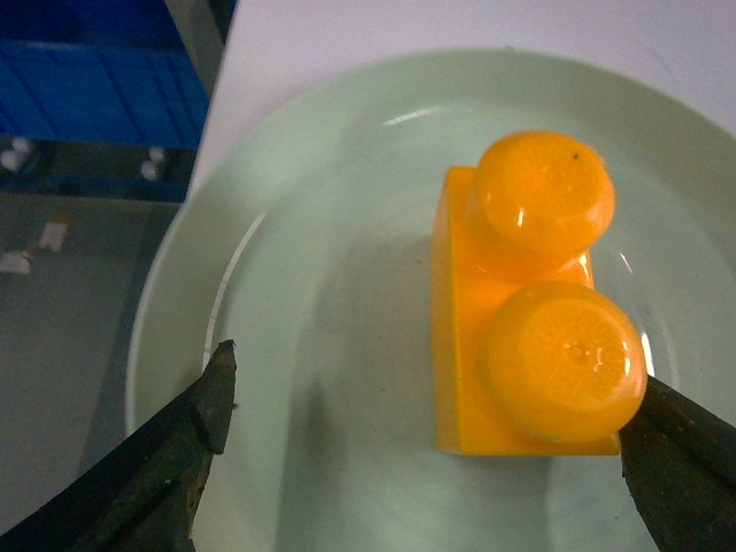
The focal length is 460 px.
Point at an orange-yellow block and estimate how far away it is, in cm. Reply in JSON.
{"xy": [545, 376], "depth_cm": 7.4}
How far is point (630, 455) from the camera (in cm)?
9.2
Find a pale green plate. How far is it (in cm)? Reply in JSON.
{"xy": [294, 258], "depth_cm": 14.0}
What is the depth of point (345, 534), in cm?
11.5
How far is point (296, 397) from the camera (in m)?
0.126
